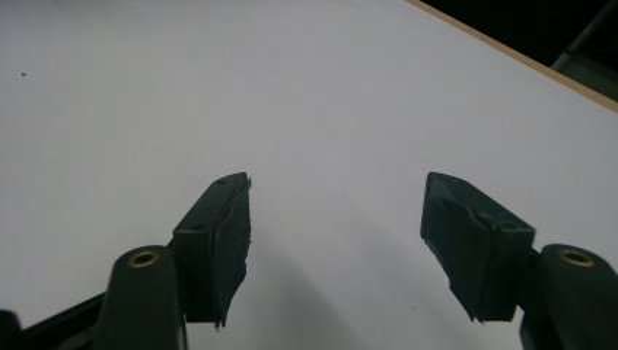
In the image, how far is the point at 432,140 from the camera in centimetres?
21.8

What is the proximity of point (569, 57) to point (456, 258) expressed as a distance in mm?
1633

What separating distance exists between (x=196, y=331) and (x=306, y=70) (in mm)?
199

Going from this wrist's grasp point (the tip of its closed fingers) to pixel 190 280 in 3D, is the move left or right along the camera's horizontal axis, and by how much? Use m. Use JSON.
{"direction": "left", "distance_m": 0.035}

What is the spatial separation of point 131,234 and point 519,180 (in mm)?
229

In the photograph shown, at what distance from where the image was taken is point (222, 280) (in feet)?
0.239

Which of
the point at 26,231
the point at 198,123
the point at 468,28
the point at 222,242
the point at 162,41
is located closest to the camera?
the point at 222,242

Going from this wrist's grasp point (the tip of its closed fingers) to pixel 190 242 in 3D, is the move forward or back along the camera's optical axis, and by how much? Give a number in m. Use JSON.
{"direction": "back", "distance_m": 0.045}

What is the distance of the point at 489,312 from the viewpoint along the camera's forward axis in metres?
0.072

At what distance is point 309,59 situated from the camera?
26.1 cm

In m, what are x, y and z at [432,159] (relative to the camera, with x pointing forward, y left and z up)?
(0.204, -0.081, 0.011)

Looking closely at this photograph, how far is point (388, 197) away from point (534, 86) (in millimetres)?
247

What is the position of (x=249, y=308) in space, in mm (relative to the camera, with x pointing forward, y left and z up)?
(122, 22, -51)

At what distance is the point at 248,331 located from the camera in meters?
0.116

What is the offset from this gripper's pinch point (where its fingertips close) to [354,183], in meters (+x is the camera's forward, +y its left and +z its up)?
(0.065, -0.017, 0.004)

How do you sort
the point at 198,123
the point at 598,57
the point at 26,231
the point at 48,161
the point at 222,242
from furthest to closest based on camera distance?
the point at 598,57, the point at 198,123, the point at 48,161, the point at 26,231, the point at 222,242

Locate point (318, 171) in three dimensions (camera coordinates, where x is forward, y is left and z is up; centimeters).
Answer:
(17.8, -0.6, 0.3)

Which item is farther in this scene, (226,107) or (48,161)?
(226,107)

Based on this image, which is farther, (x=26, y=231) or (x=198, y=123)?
(x=198, y=123)

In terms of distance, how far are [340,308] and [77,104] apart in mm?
178

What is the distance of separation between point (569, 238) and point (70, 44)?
13.31 inches

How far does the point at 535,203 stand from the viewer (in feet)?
0.644

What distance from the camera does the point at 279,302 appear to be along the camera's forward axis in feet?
0.412

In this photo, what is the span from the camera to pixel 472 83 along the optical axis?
29.0 cm

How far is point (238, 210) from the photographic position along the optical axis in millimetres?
83

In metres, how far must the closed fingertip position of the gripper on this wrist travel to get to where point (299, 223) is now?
0.045

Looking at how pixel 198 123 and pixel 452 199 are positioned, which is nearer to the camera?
pixel 452 199
